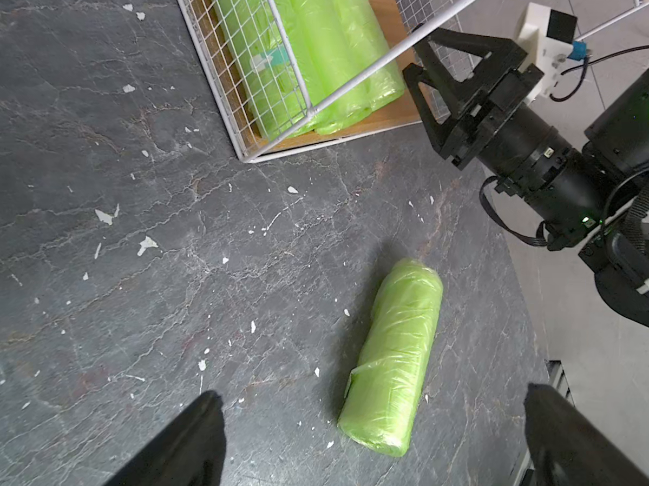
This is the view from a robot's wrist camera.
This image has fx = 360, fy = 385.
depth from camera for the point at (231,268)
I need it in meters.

0.254

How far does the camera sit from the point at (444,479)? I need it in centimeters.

35.1

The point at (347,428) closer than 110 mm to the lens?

No

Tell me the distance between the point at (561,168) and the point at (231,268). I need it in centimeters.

24.6

